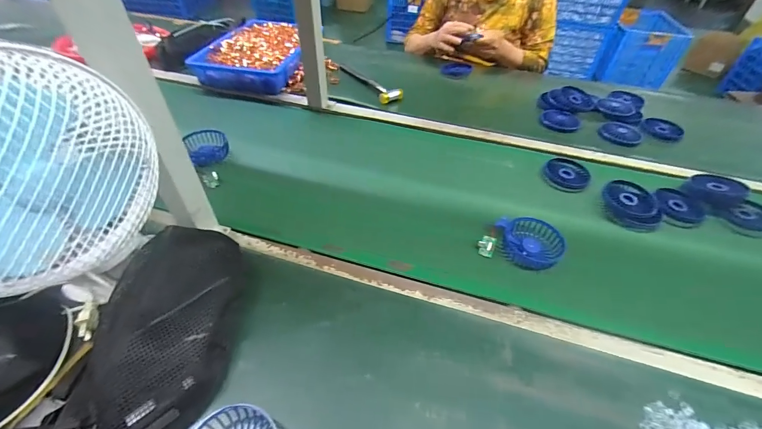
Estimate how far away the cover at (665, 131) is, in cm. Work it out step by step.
Edge pixels: (640, 124), (683, 134)
Real span across the view ≈ 10.5 cm
Span in the image = sqrt((683 - 640)^2 + (134 - 124)^2) = 44 px
Focal length ≈ 340 px
Distance from the camera = focal length * real span / span in the image = 340 * 10.5 / 44 = 81.1 cm
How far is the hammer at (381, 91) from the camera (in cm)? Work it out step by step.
Edge pixels: (339, 69), (402, 96)
Real span across the view ≈ 18.3 cm
Span in the image = sqrt((402 - 339)^2 + (96 - 69)^2) = 69 px
Distance from the camera = focal length * real span / span in the image = 340 * 18.3 / 69 = 90.2 cm
